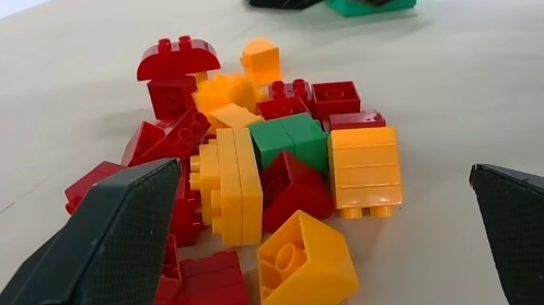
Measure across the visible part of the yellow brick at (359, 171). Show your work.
Physical size ≈ 3.3 cm
Edges: (331, 174), (400, 169)
Size in pixels = √((400 - 331)² + (174 - 169)²) = 69 px
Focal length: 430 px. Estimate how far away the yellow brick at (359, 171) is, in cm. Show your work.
Distance = focal length · physical size / size in pixels = 430 · 3.3 / 69 = 20.6 cm
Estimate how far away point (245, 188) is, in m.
0.194
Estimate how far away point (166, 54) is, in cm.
28.8
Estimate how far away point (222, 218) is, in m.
0.195
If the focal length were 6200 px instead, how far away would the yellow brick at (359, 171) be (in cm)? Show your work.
Distance = focal length · physical size / size in pixels = 6200 · 3.3 / 69 = 296.5 cm
